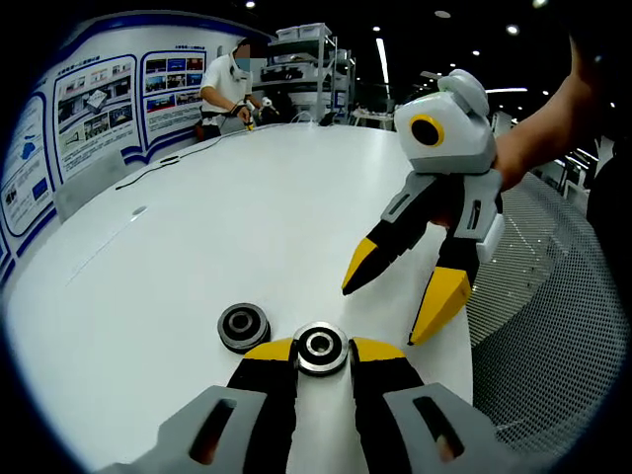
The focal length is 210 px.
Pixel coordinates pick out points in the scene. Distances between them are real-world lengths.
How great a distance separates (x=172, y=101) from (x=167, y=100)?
70 millimetres

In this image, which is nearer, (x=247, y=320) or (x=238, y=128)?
(x=247, y=320)

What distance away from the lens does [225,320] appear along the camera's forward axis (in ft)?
0.482

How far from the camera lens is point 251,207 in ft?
1.084

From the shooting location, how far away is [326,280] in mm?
211

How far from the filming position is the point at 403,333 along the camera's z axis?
16.2cm

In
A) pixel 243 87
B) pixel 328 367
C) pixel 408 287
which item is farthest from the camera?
pixel 243 87

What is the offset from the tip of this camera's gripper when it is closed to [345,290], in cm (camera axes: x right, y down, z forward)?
(1.6, -2.0, 4.9)

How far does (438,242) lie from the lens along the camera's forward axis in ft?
0.880

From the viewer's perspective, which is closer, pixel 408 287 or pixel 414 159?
pixel 414 159

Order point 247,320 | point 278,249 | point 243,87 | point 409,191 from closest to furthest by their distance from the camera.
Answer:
point 247,320 < point 409,191 < point 278,249 < point 243,87

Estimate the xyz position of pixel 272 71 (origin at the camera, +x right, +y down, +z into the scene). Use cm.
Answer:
(-56.3, -196.8, 176.9)

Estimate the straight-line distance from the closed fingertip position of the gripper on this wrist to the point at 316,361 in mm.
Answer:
26

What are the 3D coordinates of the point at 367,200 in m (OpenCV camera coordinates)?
(0.083, -0.074, 0.360)

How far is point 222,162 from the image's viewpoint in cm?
57.7

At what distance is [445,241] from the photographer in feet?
0.376

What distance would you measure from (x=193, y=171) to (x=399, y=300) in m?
0.633

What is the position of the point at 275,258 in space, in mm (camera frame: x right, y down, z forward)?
(-53, 18, 237)

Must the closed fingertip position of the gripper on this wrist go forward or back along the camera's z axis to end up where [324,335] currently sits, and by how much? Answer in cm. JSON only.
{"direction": "forward", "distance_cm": 2.6}

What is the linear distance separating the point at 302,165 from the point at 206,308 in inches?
17.31

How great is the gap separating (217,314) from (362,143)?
0.854 metres

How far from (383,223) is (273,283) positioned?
12.2 cm

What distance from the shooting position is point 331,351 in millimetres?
133

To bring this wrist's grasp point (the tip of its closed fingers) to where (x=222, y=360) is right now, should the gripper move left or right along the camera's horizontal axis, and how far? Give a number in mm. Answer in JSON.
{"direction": "left", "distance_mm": 83}

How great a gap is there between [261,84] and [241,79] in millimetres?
983

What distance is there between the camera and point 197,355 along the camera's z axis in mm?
136

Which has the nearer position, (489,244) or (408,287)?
(489,244)
